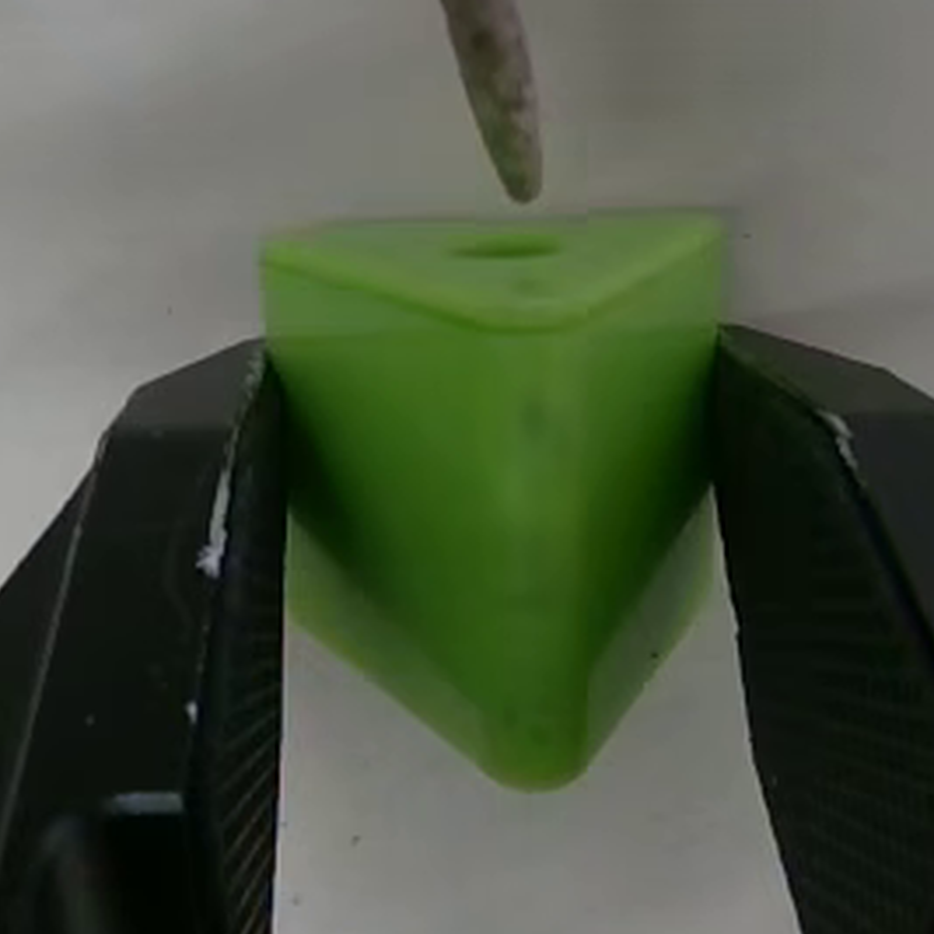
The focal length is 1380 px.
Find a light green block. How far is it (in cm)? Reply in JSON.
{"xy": [498, 536], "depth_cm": 8.1}
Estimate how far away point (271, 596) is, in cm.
8.3
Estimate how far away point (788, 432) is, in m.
0.080
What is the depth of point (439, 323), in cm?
8.0
